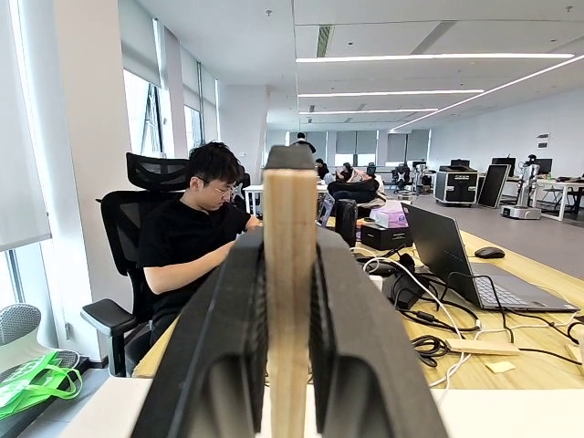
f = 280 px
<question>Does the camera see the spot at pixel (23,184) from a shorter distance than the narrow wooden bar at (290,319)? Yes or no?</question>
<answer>no</answer>
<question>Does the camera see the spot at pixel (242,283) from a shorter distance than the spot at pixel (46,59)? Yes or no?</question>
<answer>yes</answer>
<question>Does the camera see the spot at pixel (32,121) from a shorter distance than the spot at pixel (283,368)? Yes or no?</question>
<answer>no</answer>
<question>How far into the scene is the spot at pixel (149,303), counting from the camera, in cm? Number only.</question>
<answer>107.6</answer>
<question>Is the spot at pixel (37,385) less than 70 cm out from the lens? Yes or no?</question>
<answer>no</answer>
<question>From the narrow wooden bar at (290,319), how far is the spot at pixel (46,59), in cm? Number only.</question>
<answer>166.0</answer>
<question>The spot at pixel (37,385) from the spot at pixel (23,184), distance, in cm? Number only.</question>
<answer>88.6</answer>
